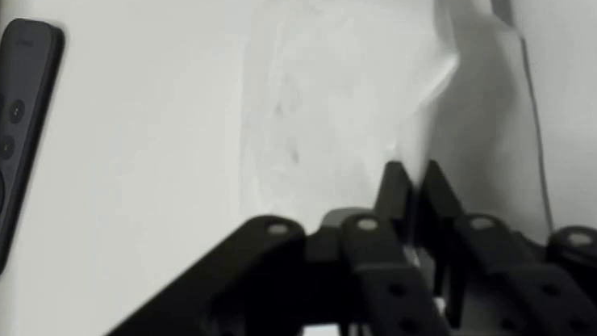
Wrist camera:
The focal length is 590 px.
Along the camera's viewing axis, the tissue near x=337, y=65 is 7.0 inches out.
The distance between the lens and the white table near x=160, y=82 is 10.6 inches.
As for pixel x=480, y=310 and the black remote near x=8, y=146, the farther away is the black remote near x=8, y=146.
The image puts pixel x=507, y=128 at a depth of 7.1 inches.
As far as I can tell, pixel x=38, y=3 is 12.8 inches from the camera.
Pixel x=296, y=233 lies at roughly 4.7 inches from the camera.
